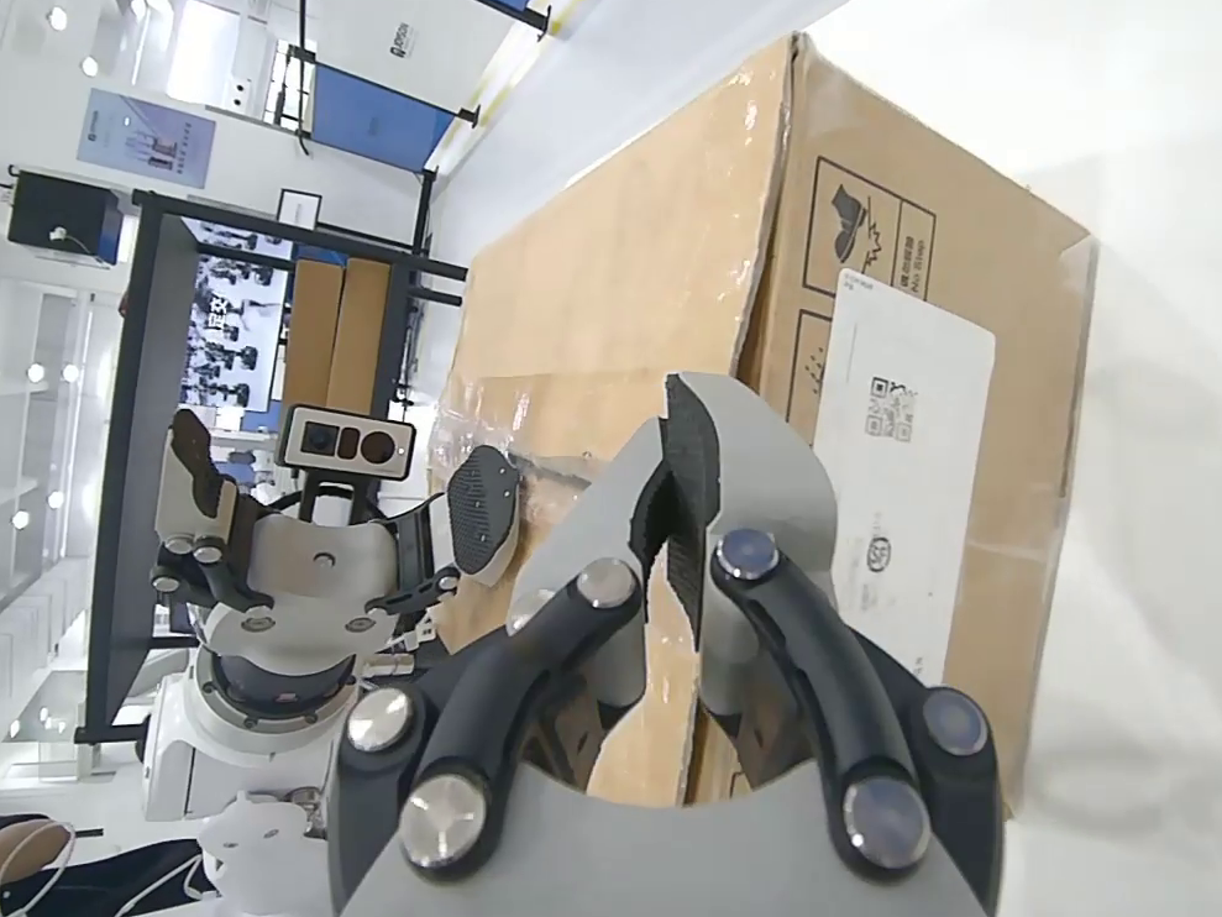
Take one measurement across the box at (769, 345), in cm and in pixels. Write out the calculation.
Physical span: about 27.0 cm
Opposite edges: (525, 220), (1066, 498)
Span in pixels = sqrt((1066 - 525)^2 + (498 - 220)^2) = 608 px
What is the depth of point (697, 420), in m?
0.10
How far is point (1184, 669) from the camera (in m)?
0.19
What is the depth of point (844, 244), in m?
0.16
